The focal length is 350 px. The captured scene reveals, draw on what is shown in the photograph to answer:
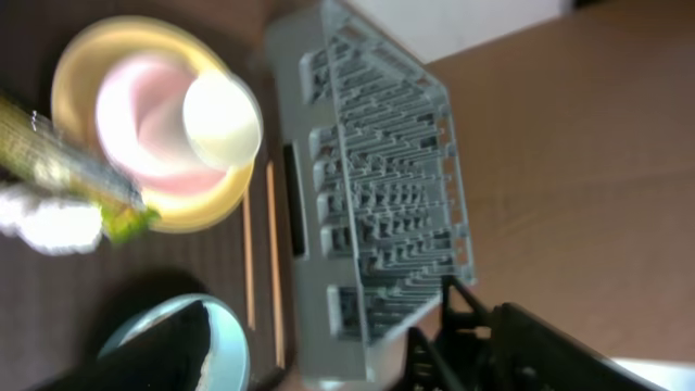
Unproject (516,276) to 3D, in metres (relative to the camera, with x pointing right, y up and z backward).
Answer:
(0.399, -0.193, -0.846)

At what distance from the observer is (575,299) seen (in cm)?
78.9

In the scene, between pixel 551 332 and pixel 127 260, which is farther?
pixel 127 260

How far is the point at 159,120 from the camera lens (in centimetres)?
27.8

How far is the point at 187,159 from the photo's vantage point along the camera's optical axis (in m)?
0.27

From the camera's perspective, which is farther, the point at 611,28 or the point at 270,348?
the point at 611,28

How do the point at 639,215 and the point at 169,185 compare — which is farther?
the point at 639,215

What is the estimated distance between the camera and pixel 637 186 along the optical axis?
742 millimetres

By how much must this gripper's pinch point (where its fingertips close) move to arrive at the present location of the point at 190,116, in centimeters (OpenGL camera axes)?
(-11.6, 9.2, -16.1)

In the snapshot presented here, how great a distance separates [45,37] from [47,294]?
0.623 feet

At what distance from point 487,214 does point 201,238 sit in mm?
729

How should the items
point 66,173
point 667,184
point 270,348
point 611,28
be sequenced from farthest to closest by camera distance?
point 611,28 > point 667,184 > point 270,348 > point 66,173

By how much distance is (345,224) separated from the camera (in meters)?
0.41

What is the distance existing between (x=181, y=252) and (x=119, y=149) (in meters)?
0.11

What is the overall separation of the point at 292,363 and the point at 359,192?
0.24m

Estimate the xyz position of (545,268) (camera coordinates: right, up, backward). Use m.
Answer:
(0.456, -0.169, -0.819)

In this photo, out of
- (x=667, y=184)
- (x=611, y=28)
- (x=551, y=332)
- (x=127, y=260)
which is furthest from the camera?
(x=611, y=28)

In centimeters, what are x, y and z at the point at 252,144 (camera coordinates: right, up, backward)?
(-8.4, 4.4, -30.3)

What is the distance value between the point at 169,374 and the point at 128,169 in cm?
24.0

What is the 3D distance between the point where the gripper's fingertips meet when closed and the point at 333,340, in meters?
0.35

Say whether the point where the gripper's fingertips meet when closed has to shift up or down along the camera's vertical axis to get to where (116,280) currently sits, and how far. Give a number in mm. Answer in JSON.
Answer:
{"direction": "down", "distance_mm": 34}

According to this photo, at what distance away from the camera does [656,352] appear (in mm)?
719

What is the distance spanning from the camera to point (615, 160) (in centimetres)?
76.3

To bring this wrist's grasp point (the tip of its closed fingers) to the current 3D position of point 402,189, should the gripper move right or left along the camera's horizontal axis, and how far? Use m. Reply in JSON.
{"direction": "right", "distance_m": 0.094}

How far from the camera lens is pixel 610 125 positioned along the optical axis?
769mm

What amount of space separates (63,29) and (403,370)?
43.2 cm

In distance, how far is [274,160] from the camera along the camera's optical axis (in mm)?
443
